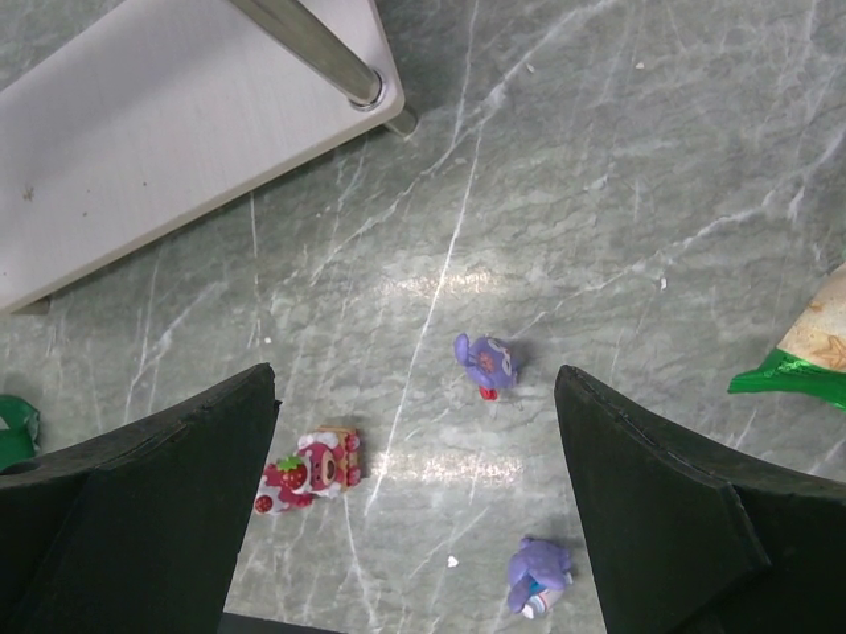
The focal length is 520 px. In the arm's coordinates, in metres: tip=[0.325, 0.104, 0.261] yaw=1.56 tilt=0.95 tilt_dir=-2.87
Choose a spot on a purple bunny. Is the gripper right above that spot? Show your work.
Purple bunny: pixel (489, 363)
Going straight down, the gripper lands at: (553, 347)
Gap right in the image ≈ -0.033 m
Gap up in the image ≈ -0.009 m
Image right, in the arm's axes = (cos(yaw), sin(yaw)) = (cos(1.56), sin(1.56)) = (0.011, 1.000)
Image up, in the arm's axes = (-sin(yaw), cos(yaw)) = (-1.000, 0.011)
Move = gap right * image right + gap up * image up = -0.033 * (0.011, 1.000) + (-0.009) * (-1.000, 0.011) = (0.009, -0.033) m
New position = tip + move = (0.325, 0.104) + (0.009, -0.033) = (0.334, 0.071) m
Length of the move = sqrt(0.009^2 + (-0.033)^2) = 0.034 m
Lined up (within 0.02 m)? 0.034 >= 0.02, so no
